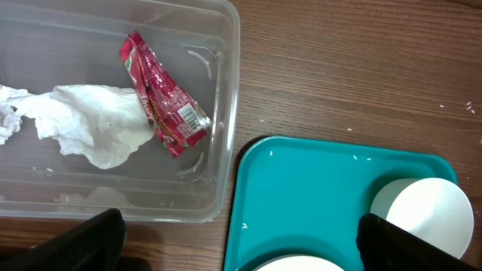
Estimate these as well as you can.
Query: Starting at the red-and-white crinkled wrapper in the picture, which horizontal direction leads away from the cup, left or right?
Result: left
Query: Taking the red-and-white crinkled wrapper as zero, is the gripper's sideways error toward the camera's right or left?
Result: right
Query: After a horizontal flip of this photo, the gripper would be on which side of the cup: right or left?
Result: right
